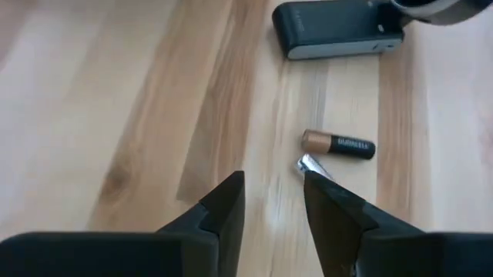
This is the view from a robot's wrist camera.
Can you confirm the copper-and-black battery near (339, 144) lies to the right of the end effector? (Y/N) Y.
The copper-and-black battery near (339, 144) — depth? Approx. 6.7 inches.
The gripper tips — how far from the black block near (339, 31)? Approx. 5.6 inches.
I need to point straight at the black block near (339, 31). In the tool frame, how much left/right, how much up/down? Right 2.3 inches, then up 2.6 inches.
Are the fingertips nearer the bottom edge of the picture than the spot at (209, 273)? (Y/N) N.
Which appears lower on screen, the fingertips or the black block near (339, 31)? The fingertips.
